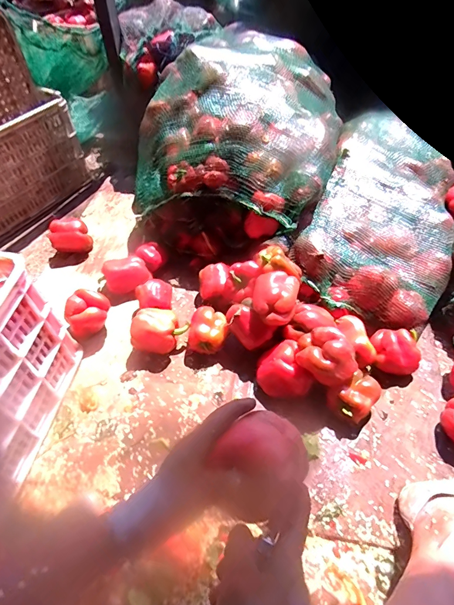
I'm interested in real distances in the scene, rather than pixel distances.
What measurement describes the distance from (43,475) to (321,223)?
79.9cm

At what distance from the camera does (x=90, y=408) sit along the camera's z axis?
29.15 inches

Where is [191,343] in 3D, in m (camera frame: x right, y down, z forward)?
(-0.080, 0.092, 0.811)

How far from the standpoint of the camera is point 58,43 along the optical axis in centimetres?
115.2

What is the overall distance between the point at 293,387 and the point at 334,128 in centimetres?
73.3

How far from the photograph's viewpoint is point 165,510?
0.329 meters

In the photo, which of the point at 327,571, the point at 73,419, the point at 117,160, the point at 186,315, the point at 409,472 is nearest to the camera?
the point at 327,571

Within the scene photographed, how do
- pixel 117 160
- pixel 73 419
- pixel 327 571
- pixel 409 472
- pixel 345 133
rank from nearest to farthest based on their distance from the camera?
pixel 327 571 < pixel 409 472 < pixel 73 419 < pixel 345 133 < pixel 117 160

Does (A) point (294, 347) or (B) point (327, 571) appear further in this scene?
(A) point (294, 347)

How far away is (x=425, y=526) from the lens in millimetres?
542

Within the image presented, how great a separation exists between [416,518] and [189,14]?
147.8 centimetres

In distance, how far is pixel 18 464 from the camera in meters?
0.661

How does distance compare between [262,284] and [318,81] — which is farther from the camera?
[318,81]

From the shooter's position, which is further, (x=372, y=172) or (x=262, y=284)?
(x=372, y=172)

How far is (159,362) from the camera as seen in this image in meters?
0.833

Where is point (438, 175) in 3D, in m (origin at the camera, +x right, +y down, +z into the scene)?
(0.579, -0.348, 0.987)

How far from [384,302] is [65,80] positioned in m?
1.318

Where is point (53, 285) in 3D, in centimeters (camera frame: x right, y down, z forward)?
(-49.0, -4.7, 101.9)

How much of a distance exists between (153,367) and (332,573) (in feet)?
1.670

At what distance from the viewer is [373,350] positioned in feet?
2.480

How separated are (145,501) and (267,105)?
34.72 inches

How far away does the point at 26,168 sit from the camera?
1158 millimetres

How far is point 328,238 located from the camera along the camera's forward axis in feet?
2.786
